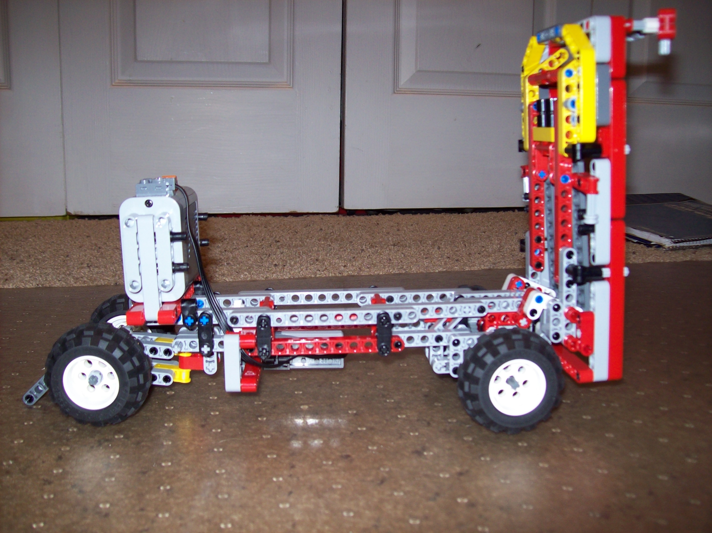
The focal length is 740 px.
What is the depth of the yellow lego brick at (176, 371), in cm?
42.8
